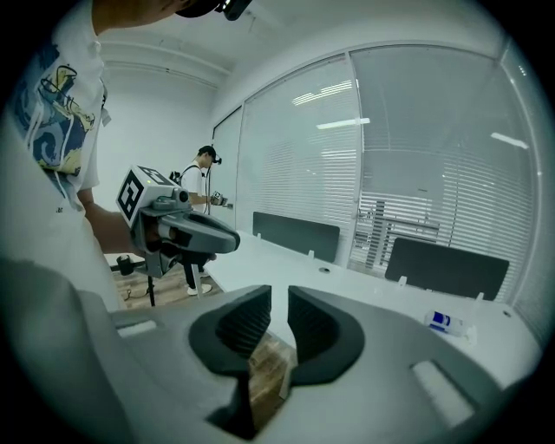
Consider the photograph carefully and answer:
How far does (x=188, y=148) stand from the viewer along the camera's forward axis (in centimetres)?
172.4

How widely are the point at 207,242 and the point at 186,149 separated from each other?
7.894 ft

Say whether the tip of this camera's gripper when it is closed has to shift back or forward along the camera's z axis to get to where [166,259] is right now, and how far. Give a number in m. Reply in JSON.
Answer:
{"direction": "forward", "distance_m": 0.043}

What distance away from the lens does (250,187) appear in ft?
4.118

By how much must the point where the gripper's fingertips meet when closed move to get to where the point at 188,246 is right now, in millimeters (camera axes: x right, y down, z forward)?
(-105, -20, 37)

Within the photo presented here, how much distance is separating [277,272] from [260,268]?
0.104 meters

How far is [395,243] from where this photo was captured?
1.727 feet

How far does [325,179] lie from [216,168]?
165.1 cm

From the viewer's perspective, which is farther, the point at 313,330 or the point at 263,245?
the point at 263,245

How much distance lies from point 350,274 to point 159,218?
0.827 meters

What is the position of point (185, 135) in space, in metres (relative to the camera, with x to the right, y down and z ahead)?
(-1.521, -1.381, 1.640)

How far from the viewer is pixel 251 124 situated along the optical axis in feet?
3.847

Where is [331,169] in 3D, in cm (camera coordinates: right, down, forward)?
(32.3, -31.2, 74.1)

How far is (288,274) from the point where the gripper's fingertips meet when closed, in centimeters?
60.8

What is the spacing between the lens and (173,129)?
1489mm

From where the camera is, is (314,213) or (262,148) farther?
(262,148)

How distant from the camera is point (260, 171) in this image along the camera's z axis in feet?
3.730

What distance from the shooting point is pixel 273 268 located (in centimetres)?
72.2

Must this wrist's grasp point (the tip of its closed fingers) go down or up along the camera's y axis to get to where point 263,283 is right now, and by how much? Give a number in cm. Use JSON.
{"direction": "down", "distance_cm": 24.3}

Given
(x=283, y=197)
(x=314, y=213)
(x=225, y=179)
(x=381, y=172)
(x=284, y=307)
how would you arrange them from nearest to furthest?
(x=284, y=307)
(x=381, y=172)
(x=314, y=213)
(x=283, y=197)
(x=225, y=179)

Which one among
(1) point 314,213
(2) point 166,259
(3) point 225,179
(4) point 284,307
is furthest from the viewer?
(3) point 225,179

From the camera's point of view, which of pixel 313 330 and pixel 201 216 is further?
pixel 201 216

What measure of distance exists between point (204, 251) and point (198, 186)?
114.6 cm

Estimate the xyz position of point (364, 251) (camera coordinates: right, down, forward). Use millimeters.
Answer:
(490, 179, 661)

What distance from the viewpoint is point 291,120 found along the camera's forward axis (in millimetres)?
870

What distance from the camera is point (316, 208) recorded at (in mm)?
833

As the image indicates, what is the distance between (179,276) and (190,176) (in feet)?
4.854
